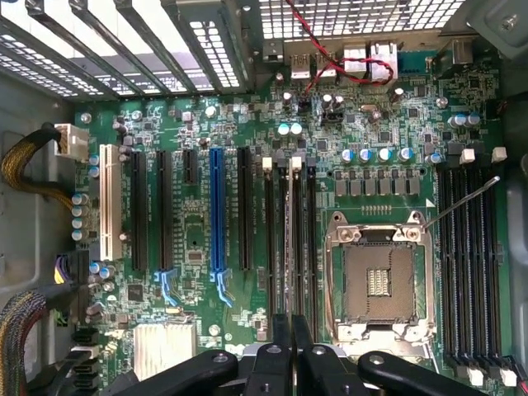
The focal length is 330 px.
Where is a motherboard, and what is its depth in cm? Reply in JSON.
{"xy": [233, 210], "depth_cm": 24.6}
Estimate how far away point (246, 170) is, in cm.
24.0
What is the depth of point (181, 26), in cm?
15.7
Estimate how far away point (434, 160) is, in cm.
22.9
